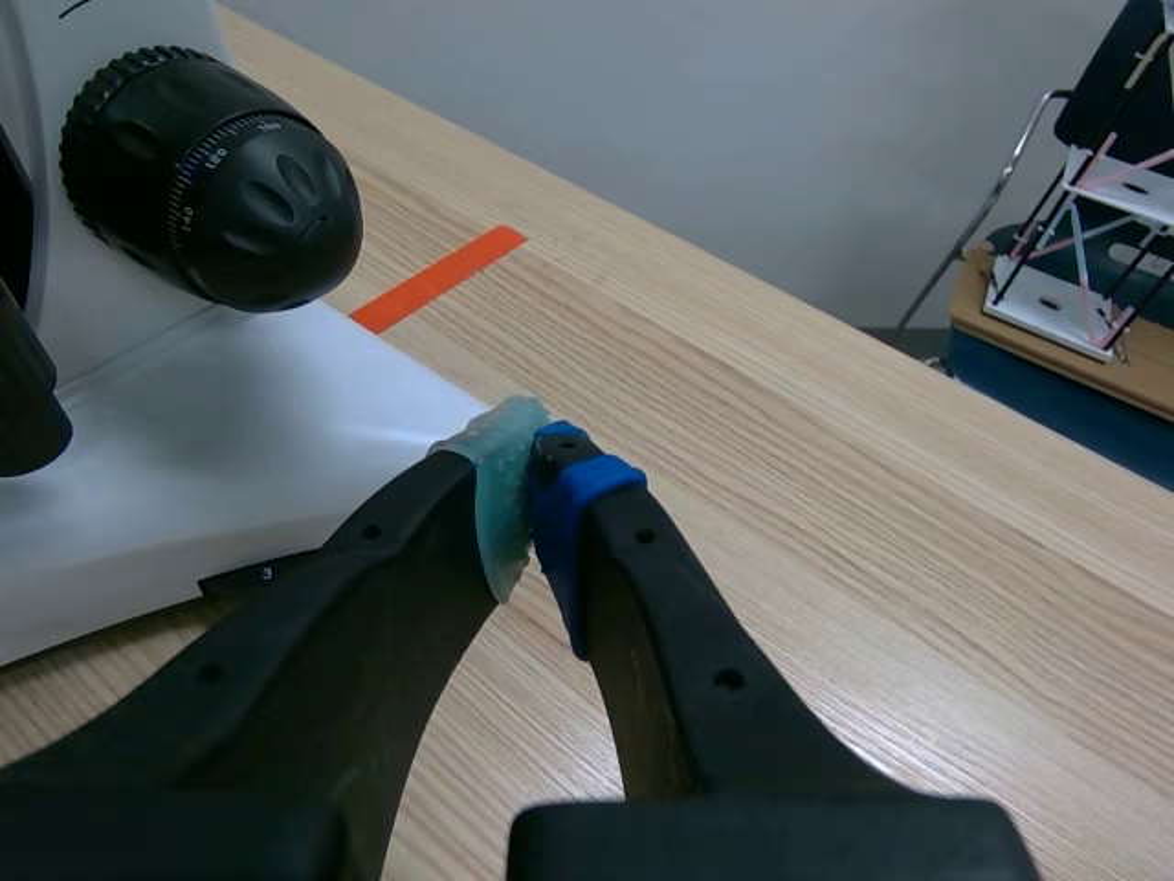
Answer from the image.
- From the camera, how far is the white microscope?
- 21.3 centimetres
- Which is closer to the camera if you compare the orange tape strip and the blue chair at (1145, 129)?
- the orange tape strip
